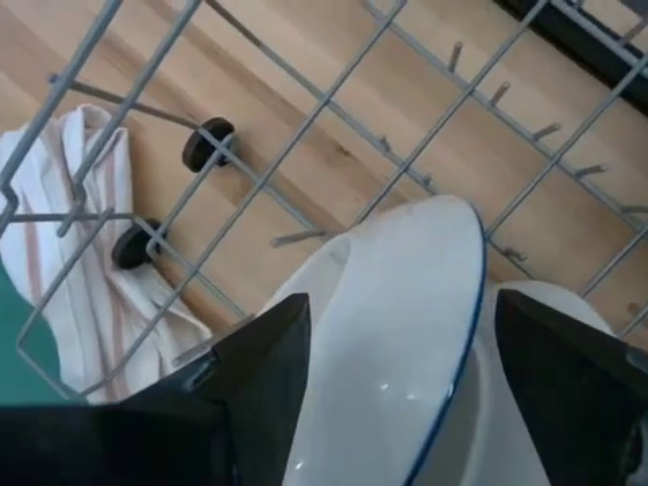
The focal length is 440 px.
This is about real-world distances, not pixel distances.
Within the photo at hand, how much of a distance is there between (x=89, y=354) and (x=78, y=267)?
0.063m

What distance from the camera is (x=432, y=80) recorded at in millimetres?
304

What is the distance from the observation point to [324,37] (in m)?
0.322

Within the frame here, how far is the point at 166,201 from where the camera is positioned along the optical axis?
1.180 ft

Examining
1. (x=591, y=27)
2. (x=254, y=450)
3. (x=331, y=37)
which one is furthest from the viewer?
(x=331, y=37)

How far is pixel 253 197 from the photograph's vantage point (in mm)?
341

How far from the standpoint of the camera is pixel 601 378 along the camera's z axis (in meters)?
0.062

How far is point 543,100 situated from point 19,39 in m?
0.422

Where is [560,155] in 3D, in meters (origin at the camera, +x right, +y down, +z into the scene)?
(0.158, -0.058, 0.278)

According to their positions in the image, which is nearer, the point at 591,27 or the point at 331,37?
the point at 591,27

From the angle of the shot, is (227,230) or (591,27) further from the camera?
(227,230)

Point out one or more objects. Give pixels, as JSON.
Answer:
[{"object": "blue-edged white plate", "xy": [389, 365]}]

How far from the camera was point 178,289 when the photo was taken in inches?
13.80

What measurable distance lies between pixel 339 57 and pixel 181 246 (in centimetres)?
19.0

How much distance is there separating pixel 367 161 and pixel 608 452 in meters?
0.273

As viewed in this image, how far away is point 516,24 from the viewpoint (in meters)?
0.289

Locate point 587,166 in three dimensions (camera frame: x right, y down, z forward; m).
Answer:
(0.180, -0.052, 0.282)

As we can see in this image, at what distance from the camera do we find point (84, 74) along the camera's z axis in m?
0.372
